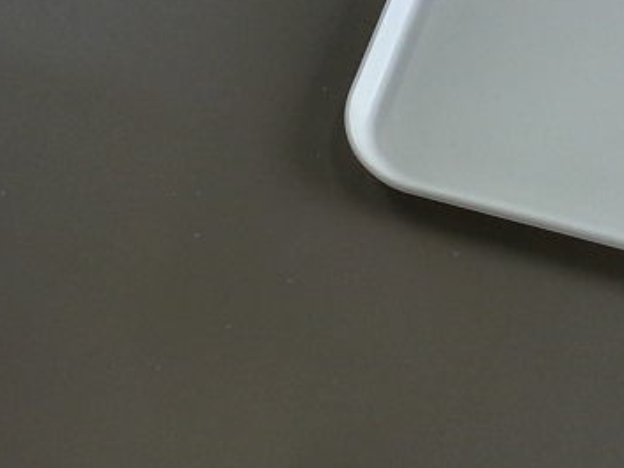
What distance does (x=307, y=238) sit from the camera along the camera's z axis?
0.322 m

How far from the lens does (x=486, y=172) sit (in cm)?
31.2

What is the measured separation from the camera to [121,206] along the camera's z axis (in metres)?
0.347

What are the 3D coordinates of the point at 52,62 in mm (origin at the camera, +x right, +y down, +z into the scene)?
(-120, -79, 383)

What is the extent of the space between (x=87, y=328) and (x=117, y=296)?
1.7 centimetres

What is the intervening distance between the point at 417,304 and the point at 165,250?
0.105 meters

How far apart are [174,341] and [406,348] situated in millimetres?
91

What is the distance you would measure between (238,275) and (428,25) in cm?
13.0

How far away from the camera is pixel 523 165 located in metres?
0.310

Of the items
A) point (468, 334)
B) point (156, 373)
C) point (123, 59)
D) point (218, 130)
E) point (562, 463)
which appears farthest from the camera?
point (123, 59)

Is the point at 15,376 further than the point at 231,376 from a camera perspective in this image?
Yes

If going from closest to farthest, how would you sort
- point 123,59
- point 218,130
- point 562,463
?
point 562,463 < point 218,130 < point 123,59

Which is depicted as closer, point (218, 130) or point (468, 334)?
point (468, 334)

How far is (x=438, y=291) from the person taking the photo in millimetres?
302

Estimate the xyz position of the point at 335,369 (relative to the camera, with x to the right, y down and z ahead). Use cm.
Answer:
(0.9, 5.0, 30.1)

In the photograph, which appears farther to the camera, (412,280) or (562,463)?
(412,280)

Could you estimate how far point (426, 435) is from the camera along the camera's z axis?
28.5 centimetres

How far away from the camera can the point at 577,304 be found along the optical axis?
289 mm

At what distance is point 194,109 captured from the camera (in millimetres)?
356

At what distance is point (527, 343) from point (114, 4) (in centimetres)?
24.4

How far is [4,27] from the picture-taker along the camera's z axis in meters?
0.397

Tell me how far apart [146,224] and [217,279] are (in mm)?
41

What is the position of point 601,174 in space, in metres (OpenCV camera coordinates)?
(0.108, -0.022, 0.302)
